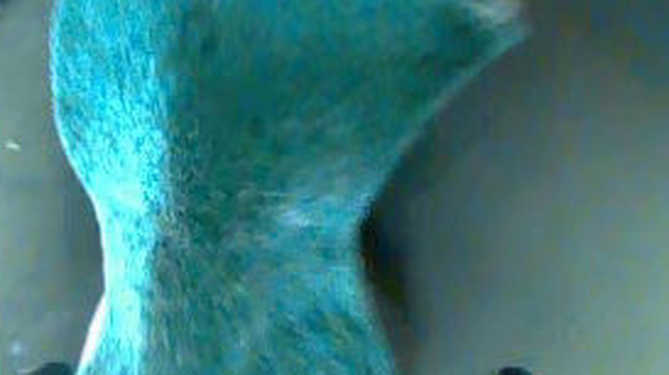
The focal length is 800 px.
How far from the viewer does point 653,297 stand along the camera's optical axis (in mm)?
165

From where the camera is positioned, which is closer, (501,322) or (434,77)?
(434,77)

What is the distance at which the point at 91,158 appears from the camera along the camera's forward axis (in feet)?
0.387

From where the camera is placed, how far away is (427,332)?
0.161m

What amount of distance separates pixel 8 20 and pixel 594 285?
4.85 inches

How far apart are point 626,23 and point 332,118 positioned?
2.75 inches

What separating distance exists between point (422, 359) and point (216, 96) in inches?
2.97

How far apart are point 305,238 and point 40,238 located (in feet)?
0.185

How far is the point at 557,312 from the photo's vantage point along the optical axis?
16.3cm

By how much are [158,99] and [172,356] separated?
0.127 ft

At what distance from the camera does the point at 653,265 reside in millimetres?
163

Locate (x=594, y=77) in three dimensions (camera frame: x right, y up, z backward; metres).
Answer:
(0.050, 0.021, -0.155)

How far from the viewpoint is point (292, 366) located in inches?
4.99

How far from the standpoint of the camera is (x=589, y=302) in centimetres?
16.3

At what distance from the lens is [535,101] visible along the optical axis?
154 millimetres

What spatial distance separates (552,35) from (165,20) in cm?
7.8

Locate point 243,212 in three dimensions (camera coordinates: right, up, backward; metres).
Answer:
(-0.014, -0.004, -0.119)

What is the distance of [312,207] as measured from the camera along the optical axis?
0.123 meters

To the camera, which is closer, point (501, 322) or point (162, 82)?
point (162, 82)

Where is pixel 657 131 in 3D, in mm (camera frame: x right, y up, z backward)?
(63, 11, -158)
